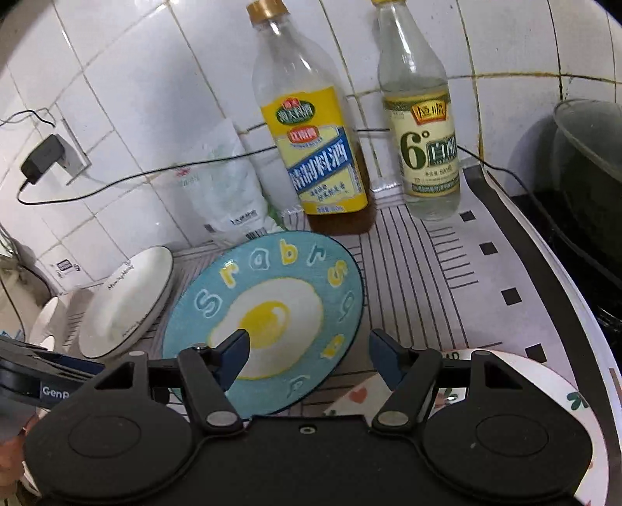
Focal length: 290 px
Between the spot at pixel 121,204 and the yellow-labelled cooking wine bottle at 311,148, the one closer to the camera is the yellow-labelled cooking wine bottle at 311,148.
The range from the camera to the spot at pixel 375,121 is 11.9 inches.
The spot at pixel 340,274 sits 10.2 inches from the camera.
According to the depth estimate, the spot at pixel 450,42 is 8.5 inches from the camera.
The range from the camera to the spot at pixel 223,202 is 12.8 inches.
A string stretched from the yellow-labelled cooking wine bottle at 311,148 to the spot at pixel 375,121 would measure 4.3 inches.
